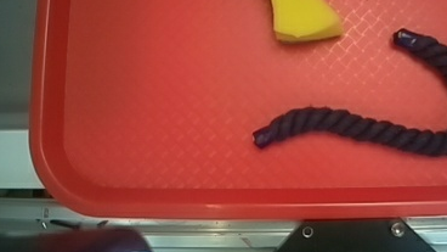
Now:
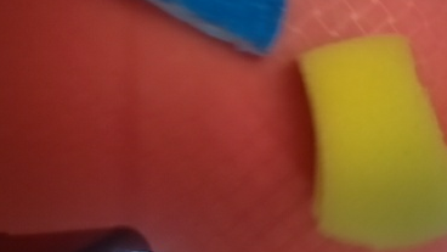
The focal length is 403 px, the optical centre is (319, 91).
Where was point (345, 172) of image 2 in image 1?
[279, 7]
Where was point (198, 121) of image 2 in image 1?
[227, 12]
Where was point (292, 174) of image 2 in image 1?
[268, 31]
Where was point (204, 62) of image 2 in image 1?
out of view
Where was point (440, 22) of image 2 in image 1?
out of view
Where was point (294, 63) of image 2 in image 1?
out of view
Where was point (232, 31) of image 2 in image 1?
out of view
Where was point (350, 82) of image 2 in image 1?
out of view
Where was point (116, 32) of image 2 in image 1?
out of view
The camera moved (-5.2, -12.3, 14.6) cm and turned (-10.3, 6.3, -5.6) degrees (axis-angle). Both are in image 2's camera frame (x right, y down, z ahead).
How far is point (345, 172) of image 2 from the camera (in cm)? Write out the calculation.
Match in image 1: (279, 7)
Lens distortion: small
Corrected for the turn = (279, 7) rotated by (10.3, -6.3, 5.6) degrees = (243, -81)
Parallax in y = -81 - 172 = -253 px
Pixels from centre = -81 - 91 = -172 px
Depth = (focal length * move down - pixels from centre * move ahead) / parallax = (403 * (-12.3) - (-172) * 14.6) / (-253) = (-4956.9 - (-2511.2)) / (-253) = -2445.7 / (-253) = 9.7 cm
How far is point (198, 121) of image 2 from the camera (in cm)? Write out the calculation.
Match in image 1: (227, 12)
Lens distortion: small
Corrected for the turn = (227, 12) rotated by (10.3, -6.3, 5.6) degrees = (185, -83)
Parallax in y = -83 - 121 = -204 px
Pixels from centre = -83 - 91 = -174 px
Depth = (focal length * move down - pixels from centre * move ahead) / parallax = (403 * (-12.3) - (-174) * 14.6) / (-204) = (-4956.9 - (-2540.4)) / (-204) = -2416.5 / (-204) = 11.8 cm
